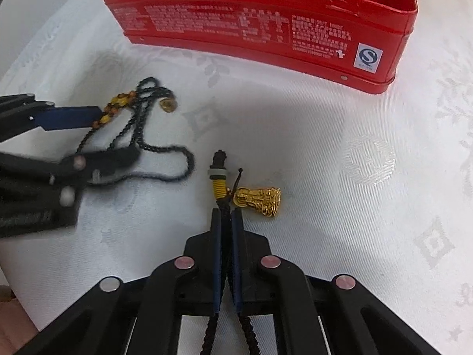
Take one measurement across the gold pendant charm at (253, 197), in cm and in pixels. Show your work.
Real span ≈ 2.5 cm
Edge pixels: (234, 193), (279, 203)
Span in the image = √((279 − 234)² + (203 − 193)²) = 46 px
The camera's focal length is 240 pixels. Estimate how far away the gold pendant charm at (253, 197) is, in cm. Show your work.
Distance = focal length × real span ÷ span in the image = 240 × 2.5 ÷ 46 = 13.0 cm
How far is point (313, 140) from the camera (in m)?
0.13
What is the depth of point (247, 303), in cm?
6.6
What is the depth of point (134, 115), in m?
0.17
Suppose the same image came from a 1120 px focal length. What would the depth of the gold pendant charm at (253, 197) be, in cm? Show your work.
Distance = focal length × real span ÷ span in the image = 1120 × 2.5 ÷ 46 = 60.9 cm
